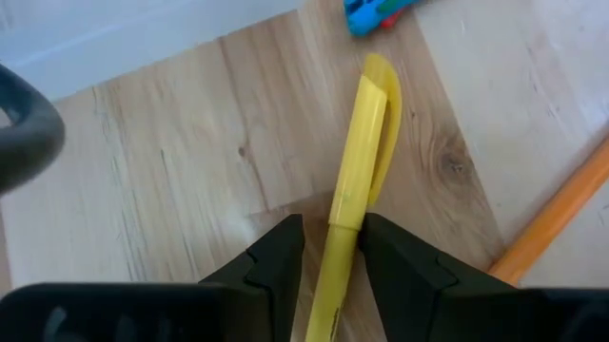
If the yellow highlighter located at x=360, y=180 drifted to the right in the image, would it gain clearance from the orange pencil located at x=584, y=181?
[A] yes [B] no
Answer:
B
To slide the yellow highlighter located at x=360, y=180 horizontally in the image until it touches the orange pencil located at x=584, y=181, which way does the yellow highlighter located at x=360, y=180 move, left or right?
[A] right [B] left
Answer:
A
